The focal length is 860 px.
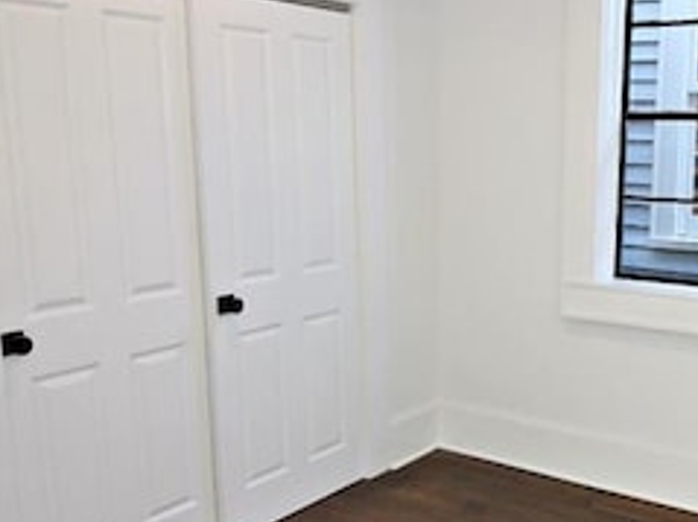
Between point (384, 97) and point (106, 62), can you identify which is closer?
point (106, 62)

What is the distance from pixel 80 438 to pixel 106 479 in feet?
0.60

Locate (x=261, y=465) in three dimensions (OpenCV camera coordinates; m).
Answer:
(-0.32, 0.82, 3.53)

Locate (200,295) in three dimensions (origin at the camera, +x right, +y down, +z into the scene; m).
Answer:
(-0.51, 0.14, 3.33)

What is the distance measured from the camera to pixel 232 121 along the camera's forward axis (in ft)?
10.9

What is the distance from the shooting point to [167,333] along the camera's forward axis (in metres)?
3.24

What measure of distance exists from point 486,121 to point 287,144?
1.01m

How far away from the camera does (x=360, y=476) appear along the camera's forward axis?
13.0 ft

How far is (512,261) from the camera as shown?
3981 mm

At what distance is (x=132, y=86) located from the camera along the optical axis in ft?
10.1

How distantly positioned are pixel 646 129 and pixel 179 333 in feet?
7.09

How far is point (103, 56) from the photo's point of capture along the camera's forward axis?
3.00 meters

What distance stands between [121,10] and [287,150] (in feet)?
2.56

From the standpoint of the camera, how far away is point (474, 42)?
157 inches

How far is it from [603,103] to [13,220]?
7.34 ft

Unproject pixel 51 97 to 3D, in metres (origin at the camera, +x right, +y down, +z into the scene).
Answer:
(-0.85, -0.48, 2.88)

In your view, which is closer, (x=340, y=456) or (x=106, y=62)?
(x=106, y=62)

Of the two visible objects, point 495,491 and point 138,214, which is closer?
point 138,214

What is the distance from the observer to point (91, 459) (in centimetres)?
305

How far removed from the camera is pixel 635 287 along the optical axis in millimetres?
3533

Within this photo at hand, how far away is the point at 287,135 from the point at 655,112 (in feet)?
5.07
